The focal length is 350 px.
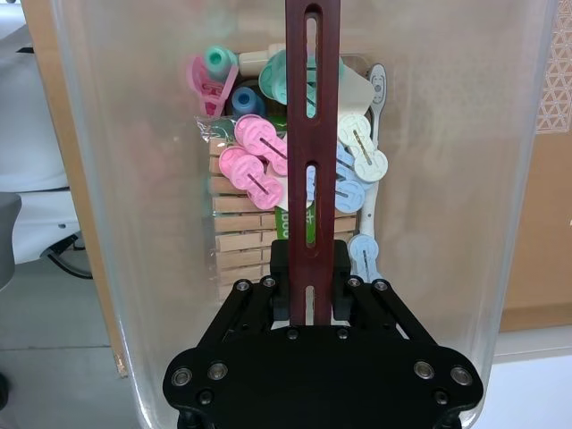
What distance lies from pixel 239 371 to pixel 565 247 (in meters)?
0.405

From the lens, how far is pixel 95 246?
12.89 inches

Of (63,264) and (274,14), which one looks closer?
(274,14)

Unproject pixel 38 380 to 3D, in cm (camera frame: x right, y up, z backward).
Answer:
(-66.7, -44.9, -94.5)

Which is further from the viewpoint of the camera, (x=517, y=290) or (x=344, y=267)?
(x=517, y=290)

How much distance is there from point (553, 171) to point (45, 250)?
747 millimetres

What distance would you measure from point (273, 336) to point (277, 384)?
1.9cm

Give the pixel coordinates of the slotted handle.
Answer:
(310, 117)

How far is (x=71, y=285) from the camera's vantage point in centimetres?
86.8

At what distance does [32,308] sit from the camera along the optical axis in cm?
88.2

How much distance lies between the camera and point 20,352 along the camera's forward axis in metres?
0.917

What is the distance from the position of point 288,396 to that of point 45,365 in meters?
1.108

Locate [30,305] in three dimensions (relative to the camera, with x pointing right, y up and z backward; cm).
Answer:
(-64.1, -22.8, -87.9)

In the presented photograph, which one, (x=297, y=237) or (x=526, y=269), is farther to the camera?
(x=526, y=269)

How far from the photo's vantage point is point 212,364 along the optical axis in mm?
112

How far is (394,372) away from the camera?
108 millimetres

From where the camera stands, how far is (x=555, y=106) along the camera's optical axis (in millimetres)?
321

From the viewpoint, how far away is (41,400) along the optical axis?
965 millimetres

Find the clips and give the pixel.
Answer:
(260, 164)
